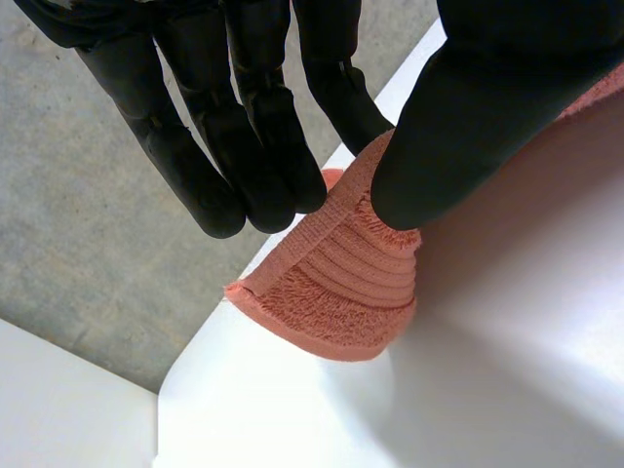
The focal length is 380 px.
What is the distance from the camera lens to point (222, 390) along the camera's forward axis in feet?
1.40

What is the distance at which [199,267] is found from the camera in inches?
23.58

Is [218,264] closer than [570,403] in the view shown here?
No

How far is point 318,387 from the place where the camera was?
0.30 m

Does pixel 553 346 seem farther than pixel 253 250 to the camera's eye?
No

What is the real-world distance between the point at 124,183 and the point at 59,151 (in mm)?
86

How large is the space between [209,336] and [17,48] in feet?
1.46

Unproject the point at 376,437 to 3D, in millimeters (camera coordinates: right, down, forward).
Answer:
(39, 121, 231)

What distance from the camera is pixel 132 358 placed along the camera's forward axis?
0.58m

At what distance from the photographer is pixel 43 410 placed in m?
0.41

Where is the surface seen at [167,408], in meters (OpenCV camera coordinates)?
(-0.200, 0.234, 0.521)

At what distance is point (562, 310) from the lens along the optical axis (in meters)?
0.19

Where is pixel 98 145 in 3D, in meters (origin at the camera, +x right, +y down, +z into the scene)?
(-0.293, -0.125, 0.520)

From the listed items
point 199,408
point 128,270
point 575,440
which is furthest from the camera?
point 128,270

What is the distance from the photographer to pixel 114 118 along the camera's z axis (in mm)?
521

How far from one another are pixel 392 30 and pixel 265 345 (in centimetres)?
56.2

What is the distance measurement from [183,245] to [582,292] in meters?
0.52

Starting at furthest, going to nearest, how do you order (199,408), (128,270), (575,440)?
(128,270)
(199,408)
(575,440)

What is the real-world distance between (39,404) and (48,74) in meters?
0.40

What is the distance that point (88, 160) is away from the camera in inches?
20.40

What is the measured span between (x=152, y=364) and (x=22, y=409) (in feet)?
0.69

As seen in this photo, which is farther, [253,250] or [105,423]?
[253,250]

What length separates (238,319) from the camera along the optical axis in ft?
1.70
